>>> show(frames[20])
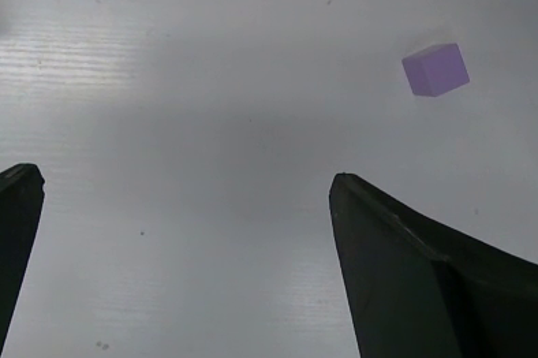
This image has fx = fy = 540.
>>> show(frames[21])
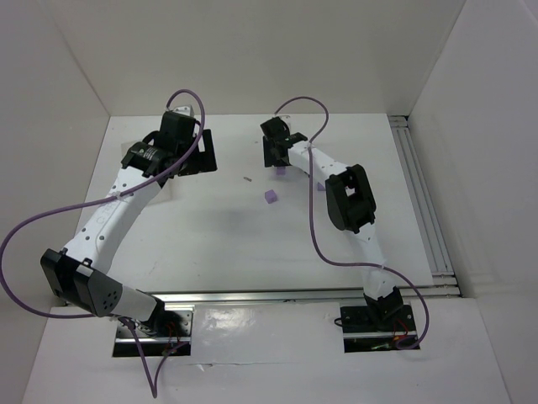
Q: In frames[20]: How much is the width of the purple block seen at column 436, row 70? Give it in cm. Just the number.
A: 4.1
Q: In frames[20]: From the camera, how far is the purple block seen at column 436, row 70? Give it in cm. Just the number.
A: 37.6
